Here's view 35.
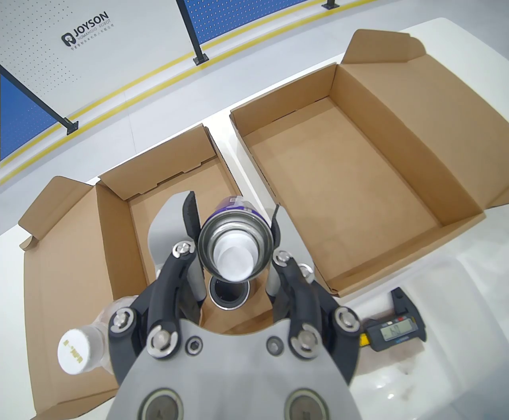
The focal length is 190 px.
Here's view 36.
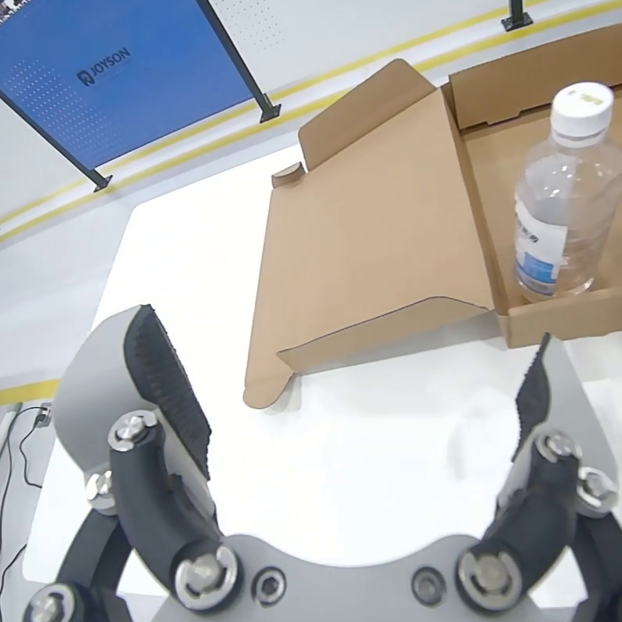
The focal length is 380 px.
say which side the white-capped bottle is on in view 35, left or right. left
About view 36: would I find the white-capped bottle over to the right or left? right
